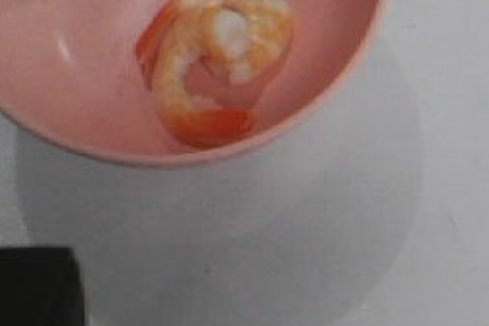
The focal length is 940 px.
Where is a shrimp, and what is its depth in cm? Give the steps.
Location: (227, 22)
Endpoints: (146, 30), (257, 77)
Size in the image = sqrt((257 - 146)^2 + (77 - 30)^2) = 121 px
Physical size: about 4.2 cm
Depth = focal length * physical size / size in the image = 940 * 4.2 / 121 = 32.6 cm
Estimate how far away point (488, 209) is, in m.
0.318
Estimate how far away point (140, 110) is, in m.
0.311
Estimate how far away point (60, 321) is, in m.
0.101
